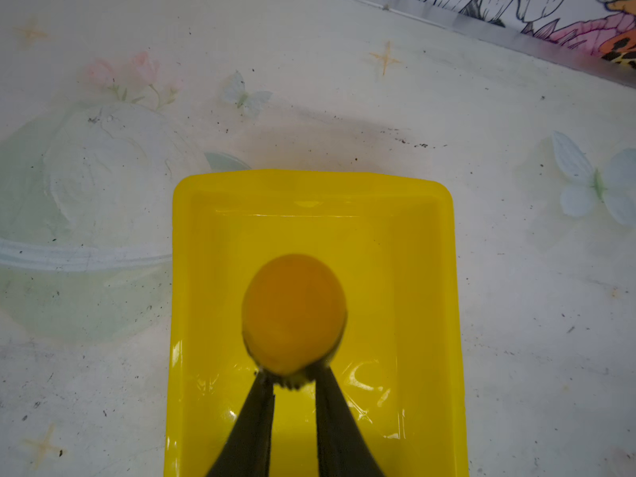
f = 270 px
nearer the camera, the point at (460, 70) or the point at (79, 197)	the point at (79, 197)
the point at (472, 369) distance from viewpoint	0.26 meters
measured depth of the point at (144, 130)	0.22 meters
